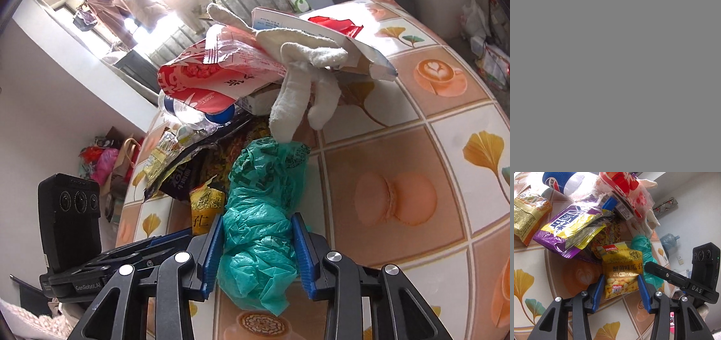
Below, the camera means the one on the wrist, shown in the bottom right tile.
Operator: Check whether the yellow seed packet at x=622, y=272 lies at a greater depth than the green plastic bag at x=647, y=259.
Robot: No.
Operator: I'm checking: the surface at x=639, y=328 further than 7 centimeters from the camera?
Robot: Yes.
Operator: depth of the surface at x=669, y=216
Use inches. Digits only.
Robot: 52.8
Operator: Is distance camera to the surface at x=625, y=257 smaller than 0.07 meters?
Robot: No.
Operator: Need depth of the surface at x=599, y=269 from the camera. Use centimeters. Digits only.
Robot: 14.4
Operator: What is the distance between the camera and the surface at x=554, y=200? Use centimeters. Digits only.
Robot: 12.9
